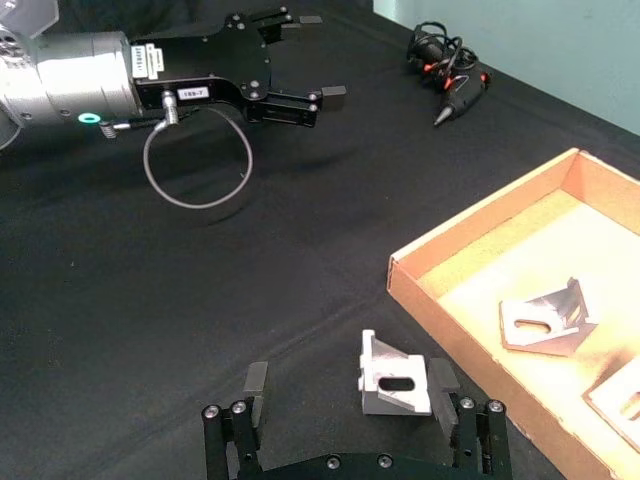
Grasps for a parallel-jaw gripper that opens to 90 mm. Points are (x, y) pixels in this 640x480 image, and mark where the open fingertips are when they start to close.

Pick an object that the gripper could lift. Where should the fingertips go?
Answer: [[541, 285], [542, 363]]

